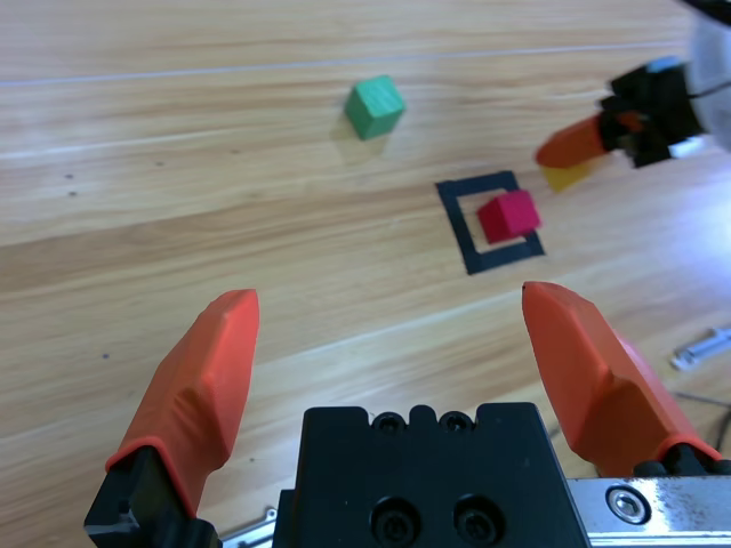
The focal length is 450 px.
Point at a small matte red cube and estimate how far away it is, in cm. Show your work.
Location: (508, 217)
Edges: (481, 225), (534, 208)
Apparent size = sqrt((534 - 481)^2 + (225 - 208)^2) = 56 px
Real size: about 5.4 cm
Depth = focal length * real size / apparent size = 450 * 5.4 / 56 = 43.4 cm
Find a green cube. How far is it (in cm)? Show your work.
Location: (374, 107)
Edges: (361, 82), (388, 133)
Apparent size = sqrt((388 - 361)^2 + (133 - 82)^2) = 58 px
Real size: about 5.6 cm
Depth = focal length * real size / apparent size = 450 * 5.6 / 58 = 43.4 cm
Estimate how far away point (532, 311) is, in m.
0.129
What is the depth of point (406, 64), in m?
0.500
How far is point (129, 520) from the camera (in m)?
0.070
